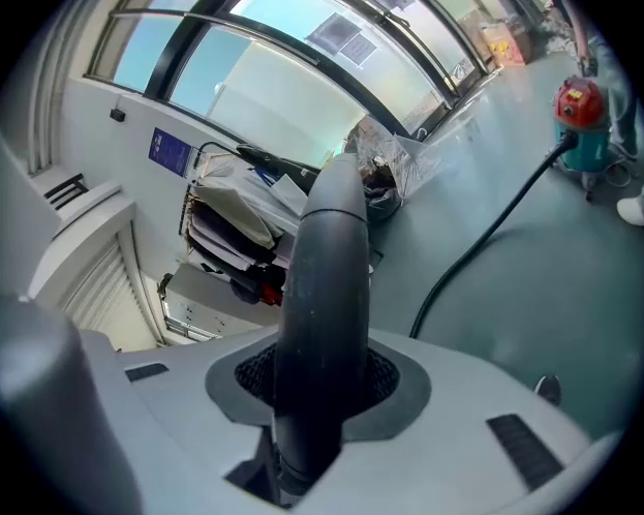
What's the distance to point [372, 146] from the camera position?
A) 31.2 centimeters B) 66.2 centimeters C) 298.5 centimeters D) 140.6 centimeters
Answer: D) 140.6 centimeters
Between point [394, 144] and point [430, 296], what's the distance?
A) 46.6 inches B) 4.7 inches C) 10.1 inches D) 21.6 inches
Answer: A) 46.6 inches
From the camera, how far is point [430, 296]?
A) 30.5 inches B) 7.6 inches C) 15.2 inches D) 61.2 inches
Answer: A) 30.5 inches
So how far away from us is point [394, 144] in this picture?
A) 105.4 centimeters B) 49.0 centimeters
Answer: A) 105.4 centimeters
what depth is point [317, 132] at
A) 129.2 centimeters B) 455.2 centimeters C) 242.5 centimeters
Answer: A) 129.2 centimeters
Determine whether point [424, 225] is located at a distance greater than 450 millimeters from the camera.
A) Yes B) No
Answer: A) Yes
